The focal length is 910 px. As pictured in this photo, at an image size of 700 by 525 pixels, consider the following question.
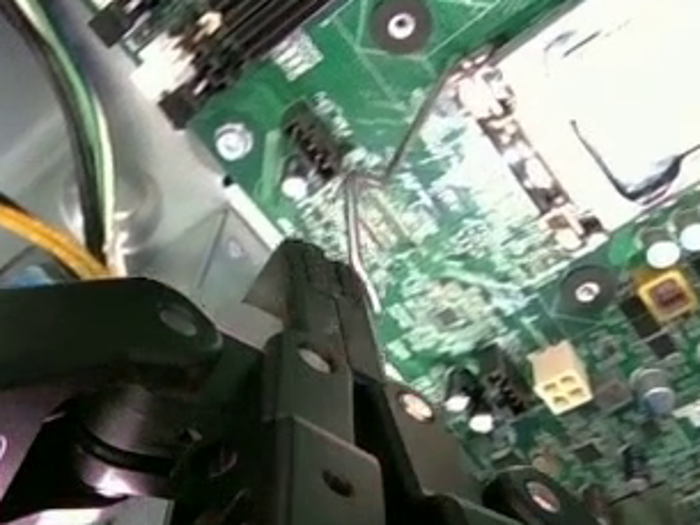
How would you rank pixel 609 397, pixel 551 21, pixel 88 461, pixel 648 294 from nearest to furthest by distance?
1. pixel 88 461
2. pixel 551 21
3. pixel 648 294
4. pixel 609 397

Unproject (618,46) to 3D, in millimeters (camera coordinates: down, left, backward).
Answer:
(-41, -51, -186)

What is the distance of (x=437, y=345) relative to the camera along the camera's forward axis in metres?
0.229

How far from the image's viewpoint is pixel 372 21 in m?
0.192

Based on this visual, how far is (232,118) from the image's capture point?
0.667 feet

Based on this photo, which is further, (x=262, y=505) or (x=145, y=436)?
(x=145, y=436)

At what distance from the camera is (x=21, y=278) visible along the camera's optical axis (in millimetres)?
239

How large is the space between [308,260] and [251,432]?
0.200 feet

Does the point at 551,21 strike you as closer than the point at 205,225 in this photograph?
Yes

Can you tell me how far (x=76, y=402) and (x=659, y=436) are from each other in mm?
175

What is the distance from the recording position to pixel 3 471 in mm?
95

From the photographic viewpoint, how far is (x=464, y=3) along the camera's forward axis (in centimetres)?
18.9

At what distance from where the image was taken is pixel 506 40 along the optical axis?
19.2cm

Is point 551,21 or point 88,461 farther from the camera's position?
point 551,21

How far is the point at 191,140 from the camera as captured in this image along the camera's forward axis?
0.216m

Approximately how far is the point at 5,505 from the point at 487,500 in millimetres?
63

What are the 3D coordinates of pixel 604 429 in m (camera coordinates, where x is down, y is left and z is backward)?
(0.043, -0.065, -0.239)

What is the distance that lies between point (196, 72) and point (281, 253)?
0.046 meters

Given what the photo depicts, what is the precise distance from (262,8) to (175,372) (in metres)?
0.102

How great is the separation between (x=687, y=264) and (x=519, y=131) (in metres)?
0.050

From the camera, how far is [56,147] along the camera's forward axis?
21.9 centimetres

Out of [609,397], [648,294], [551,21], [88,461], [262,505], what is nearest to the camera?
[262,505]

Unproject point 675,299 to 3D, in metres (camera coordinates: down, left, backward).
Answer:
(0.009, -0.072, -0.212)
